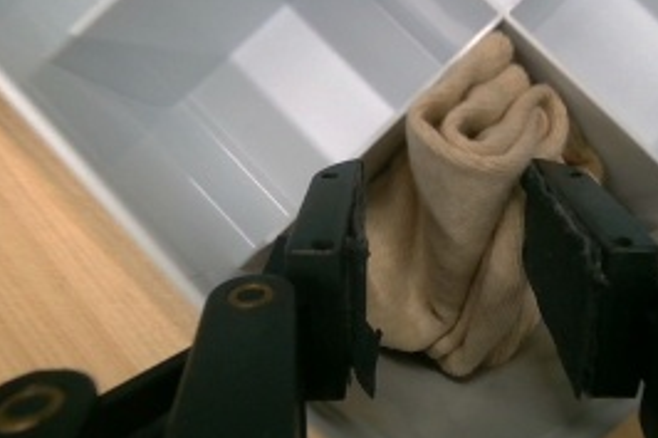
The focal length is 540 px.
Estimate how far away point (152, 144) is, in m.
0.137
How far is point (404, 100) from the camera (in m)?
0.167
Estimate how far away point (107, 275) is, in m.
0.165
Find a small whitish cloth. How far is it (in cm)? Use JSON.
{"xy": [453, 308], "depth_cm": 11.6}
